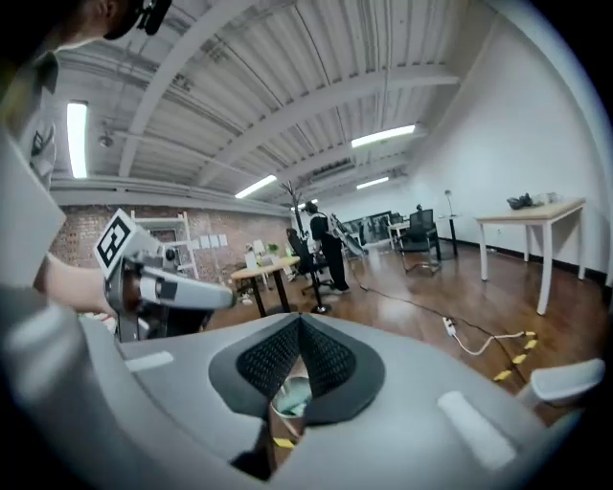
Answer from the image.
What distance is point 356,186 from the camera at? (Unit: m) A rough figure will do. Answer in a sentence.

That's 5.0 m.

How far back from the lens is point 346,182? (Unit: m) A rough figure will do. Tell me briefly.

Around 5.0 m.

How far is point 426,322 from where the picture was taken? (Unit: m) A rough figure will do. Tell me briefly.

Somewhere near 1.0 m.

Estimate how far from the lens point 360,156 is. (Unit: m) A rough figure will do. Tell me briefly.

3.8 m or so.

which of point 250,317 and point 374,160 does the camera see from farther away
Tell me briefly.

Farther: point 374,160

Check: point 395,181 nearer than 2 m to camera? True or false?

false

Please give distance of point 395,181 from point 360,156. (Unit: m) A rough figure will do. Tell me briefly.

roughly 1.8 m

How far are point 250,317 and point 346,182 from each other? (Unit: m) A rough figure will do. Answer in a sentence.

I'd say 5.1 m.

